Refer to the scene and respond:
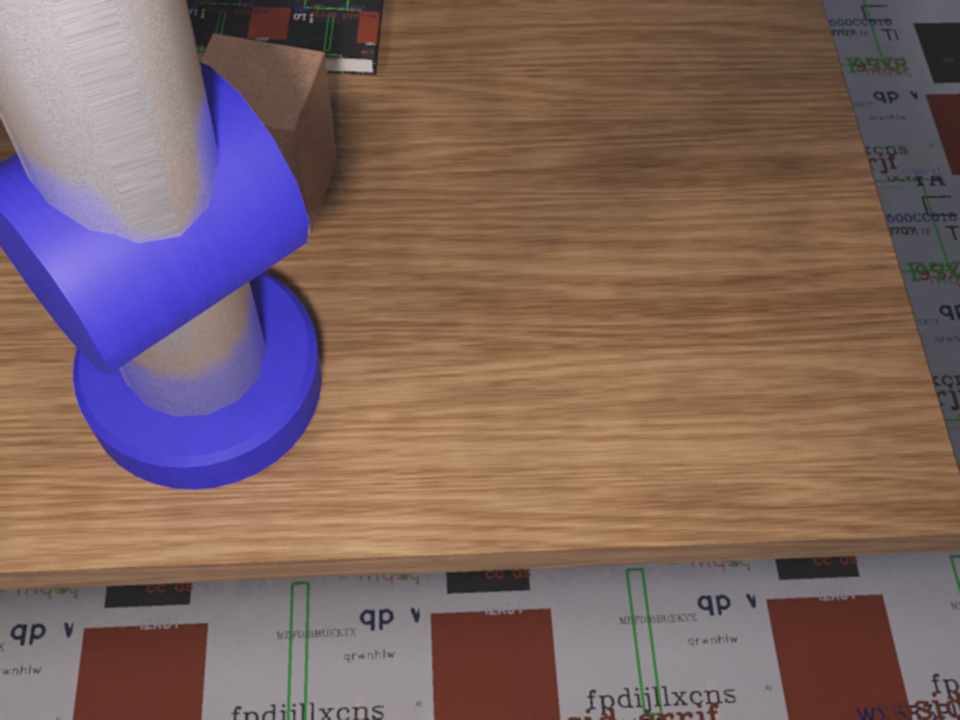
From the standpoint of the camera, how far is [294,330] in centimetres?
59.9

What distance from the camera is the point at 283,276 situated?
0.658m

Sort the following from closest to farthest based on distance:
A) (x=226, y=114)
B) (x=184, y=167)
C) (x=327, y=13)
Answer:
1. (x=184, y=167)
2. (x=226, y=114)
3. (x=327, y=13)

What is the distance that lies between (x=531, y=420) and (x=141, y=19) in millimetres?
324

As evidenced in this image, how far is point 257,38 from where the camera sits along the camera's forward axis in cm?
73.3

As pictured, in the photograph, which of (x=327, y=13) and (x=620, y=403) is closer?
(x=620, y=403)

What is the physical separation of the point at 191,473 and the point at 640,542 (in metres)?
0.230

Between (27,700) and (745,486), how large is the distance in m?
0.848

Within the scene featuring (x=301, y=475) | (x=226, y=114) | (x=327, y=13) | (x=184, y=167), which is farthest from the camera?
(x=327, y=13)

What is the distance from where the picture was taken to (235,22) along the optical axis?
2.428 feet

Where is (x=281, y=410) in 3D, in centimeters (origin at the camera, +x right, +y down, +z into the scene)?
(-10.1, 2.6, 57.4)

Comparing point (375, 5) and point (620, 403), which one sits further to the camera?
point (375, 5)

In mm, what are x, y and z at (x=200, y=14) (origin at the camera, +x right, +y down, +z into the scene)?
(-183, -226, 743)

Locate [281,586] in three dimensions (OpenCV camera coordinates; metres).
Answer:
(-0.211, 0.241, 1.206)

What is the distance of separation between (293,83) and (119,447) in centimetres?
21.4

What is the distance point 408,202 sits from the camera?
2.257 ft

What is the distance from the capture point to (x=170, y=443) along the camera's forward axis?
56.3cm

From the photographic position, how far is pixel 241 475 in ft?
1.914

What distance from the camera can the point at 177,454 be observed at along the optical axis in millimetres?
560

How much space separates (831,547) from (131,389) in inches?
14.69

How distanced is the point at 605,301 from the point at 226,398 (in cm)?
22.4

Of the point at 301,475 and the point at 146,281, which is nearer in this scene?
the point at 146,281

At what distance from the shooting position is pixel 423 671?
1.165 meters
